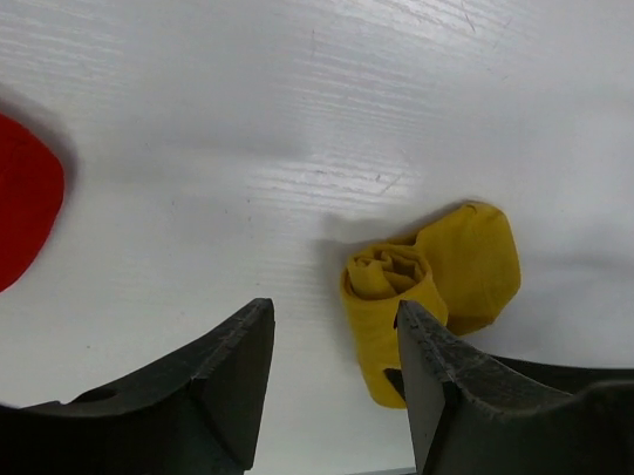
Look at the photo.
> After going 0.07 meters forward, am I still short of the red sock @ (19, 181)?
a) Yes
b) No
b
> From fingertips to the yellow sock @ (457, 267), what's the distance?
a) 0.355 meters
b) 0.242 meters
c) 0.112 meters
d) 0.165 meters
c
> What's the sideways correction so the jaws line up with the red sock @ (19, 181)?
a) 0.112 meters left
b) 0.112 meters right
a
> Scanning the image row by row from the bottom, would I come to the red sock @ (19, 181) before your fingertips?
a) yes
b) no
b
